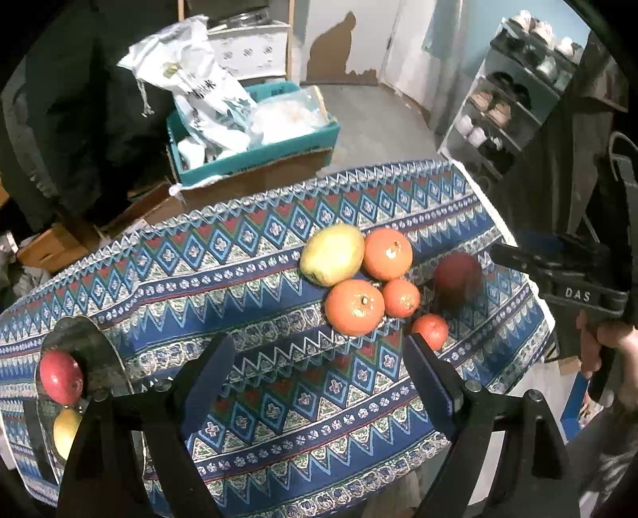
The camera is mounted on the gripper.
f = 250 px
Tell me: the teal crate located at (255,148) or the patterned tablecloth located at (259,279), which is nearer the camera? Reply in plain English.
Between the teal crate located at (255,148) and the patterned tablecloth located at (259,279), the one closer to the camera is the patterned tablecloth.
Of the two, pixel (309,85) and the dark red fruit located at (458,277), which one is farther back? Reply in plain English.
Of the pair pixel (309,85) and the dark red fruit located at (458,277), the one farther out is pixel (309,85).
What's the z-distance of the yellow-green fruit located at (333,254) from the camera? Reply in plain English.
From where the picture was taken, the yellow-green fruit located at (333,254) is about 255 millimetres away.
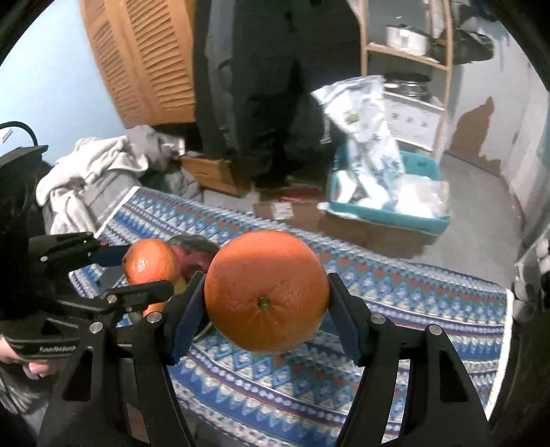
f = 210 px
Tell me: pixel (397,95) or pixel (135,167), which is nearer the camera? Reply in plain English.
Between pixel (397,95) and pixel (135,167), the one closer to the camera is pixel (397,95).
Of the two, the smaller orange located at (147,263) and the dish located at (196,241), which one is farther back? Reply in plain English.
Of the pair the smaller orange located at (147,263) and the dish located at (196,241), the one farther out is the dish.
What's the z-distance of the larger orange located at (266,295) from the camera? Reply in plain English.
From where the picture was taken, the larger orange located at (266,295) is about 85 millimetres away.
